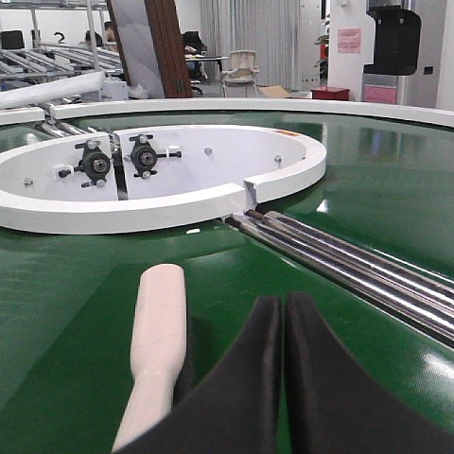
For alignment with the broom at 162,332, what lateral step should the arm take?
0.079 m to the left, approximately.
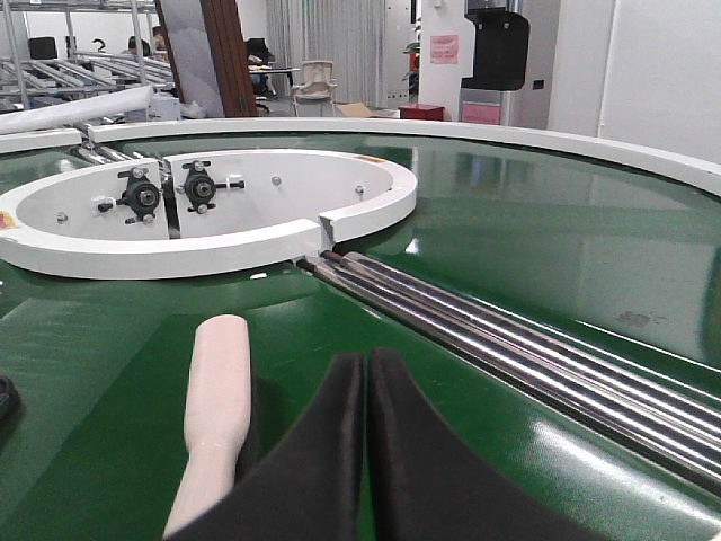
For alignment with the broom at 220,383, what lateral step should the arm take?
0.082 m to the left, approximately.
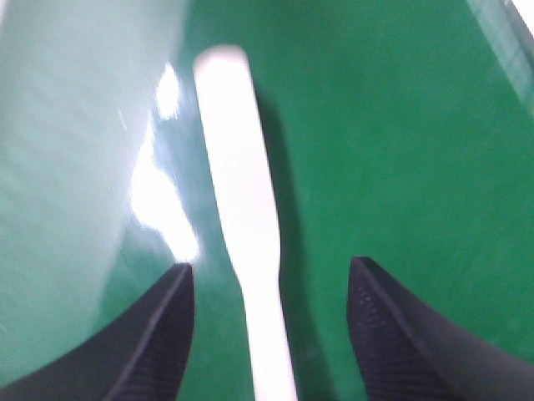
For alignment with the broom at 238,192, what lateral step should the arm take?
0.018 m to the left, approximately.
